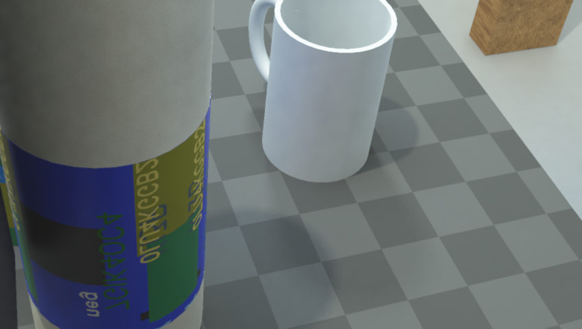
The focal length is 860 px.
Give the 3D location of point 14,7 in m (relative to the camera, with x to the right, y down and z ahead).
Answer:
(-0.089, -0.050, 0.274)

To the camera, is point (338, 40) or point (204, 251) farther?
point (338, 40)

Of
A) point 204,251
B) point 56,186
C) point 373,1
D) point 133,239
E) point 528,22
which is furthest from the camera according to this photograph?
point 528,22

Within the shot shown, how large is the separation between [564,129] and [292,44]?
154.6 cm

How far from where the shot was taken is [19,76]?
295mm

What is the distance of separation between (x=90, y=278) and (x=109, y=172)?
0.07m

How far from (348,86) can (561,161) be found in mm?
1442

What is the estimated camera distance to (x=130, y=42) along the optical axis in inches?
11.18

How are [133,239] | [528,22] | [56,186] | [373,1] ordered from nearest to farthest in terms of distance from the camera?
[56,186]
[133,239]
[373,1]
[528,22]

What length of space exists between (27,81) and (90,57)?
2.8 cm

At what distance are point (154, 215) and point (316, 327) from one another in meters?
0.15

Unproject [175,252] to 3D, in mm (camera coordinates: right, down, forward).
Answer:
(-51, 39, 377)

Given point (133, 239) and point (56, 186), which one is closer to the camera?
point (56, 186)

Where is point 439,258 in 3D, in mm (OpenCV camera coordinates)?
(88, 56, 508)

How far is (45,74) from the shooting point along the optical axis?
0.29m

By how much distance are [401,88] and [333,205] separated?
0.429 ft

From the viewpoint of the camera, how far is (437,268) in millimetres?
502

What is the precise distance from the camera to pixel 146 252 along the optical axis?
0.36 metres

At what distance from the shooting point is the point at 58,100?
0.30 metres

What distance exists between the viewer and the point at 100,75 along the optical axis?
0.29 meters

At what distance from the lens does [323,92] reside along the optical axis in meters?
0.49

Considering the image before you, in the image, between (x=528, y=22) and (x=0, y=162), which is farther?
(x=528, y=22)

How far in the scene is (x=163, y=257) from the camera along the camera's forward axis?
372 millimetres
